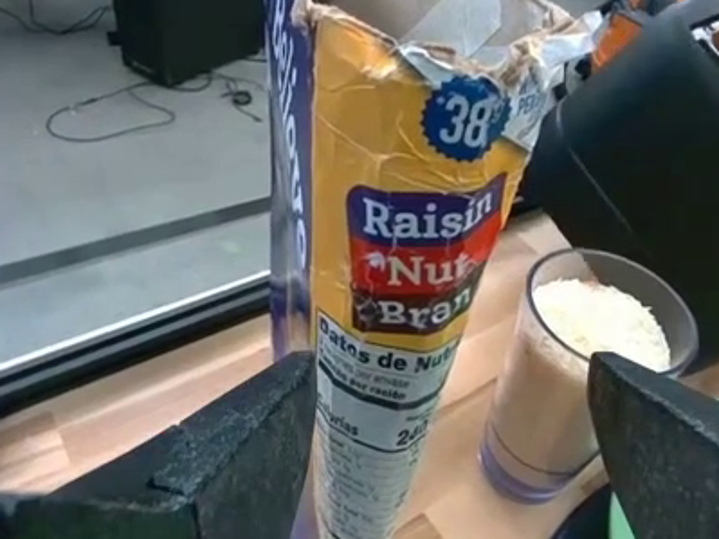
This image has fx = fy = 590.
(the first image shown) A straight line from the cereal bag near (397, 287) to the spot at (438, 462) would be 0.297 metres long.
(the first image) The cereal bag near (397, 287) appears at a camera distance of 0.097 metres.
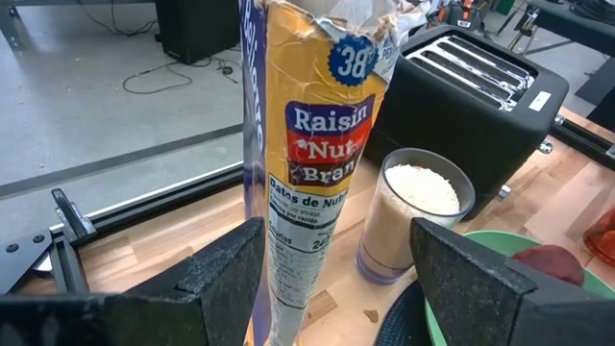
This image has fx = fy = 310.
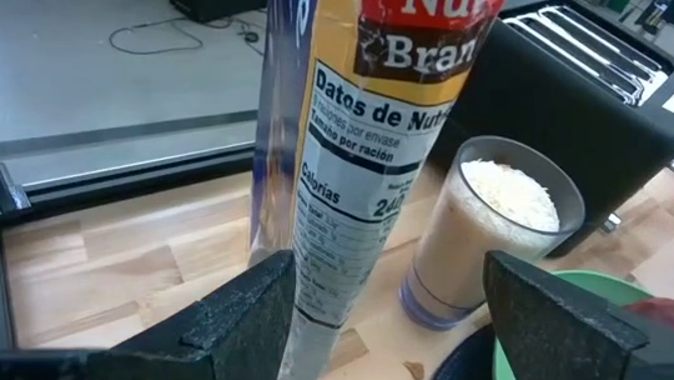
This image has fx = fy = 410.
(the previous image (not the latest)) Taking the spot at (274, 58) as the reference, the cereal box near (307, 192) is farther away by 0.023 metres.
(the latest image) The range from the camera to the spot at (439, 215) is 0.275 metres.
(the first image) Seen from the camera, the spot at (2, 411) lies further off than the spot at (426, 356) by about 0.253 metres.
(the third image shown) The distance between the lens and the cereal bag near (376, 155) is 0.080 metres.
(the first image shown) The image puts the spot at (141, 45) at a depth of 2.266 metres.
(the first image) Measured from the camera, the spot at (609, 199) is 0.409 metres away.
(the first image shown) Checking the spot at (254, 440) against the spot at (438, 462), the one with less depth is the spot at (254, 440).
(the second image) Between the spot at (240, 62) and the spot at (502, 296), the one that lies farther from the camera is the spot at (240, 62).
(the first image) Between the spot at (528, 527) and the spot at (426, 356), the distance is 0.281 metres.
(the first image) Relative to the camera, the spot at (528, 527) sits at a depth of 0.337 metres.
